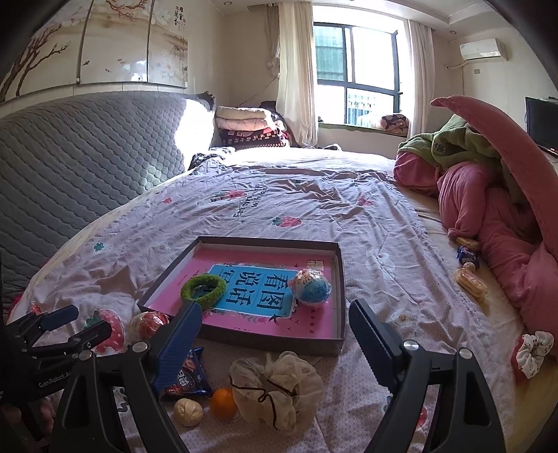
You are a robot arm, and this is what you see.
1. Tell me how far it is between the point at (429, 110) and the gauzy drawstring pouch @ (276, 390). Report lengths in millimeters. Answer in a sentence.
I get 3308 mm.
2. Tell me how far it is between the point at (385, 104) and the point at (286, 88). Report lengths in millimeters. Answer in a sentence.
I get 1813 mm.
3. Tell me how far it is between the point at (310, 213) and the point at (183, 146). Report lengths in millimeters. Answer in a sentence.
I get 1121 mm.
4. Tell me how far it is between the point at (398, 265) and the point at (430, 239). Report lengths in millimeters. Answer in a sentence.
I get 184 mm.
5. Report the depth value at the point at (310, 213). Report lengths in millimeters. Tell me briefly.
About 599 mm.
